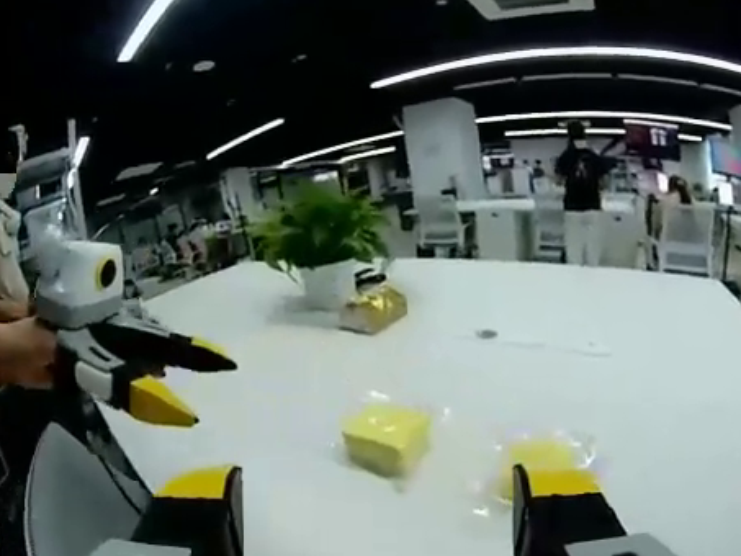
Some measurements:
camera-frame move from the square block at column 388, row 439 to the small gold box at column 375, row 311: 1.6 centimetres to the left, 15.3 centimetres up and 37.1 centimetres forward
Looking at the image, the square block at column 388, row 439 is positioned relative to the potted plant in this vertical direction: down.
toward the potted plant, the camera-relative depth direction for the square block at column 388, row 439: farther
